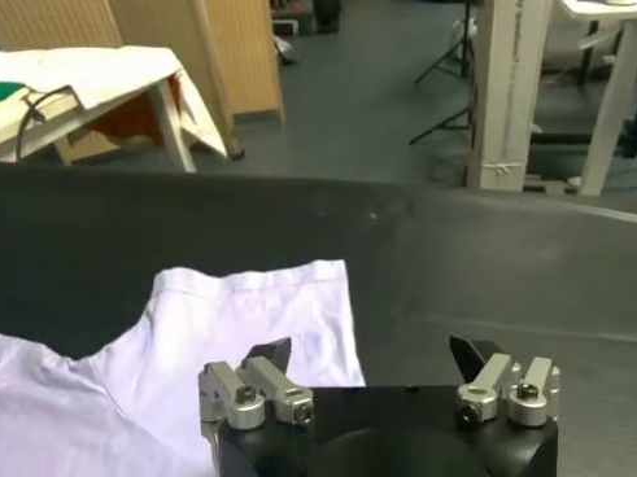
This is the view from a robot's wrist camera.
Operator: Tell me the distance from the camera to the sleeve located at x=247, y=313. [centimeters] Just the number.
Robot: 30.5
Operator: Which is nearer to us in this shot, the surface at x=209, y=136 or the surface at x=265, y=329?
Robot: surface at x=265, y=329
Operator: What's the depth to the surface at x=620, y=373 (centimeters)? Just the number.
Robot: 22.9
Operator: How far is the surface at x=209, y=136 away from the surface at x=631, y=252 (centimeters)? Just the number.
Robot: 106.0
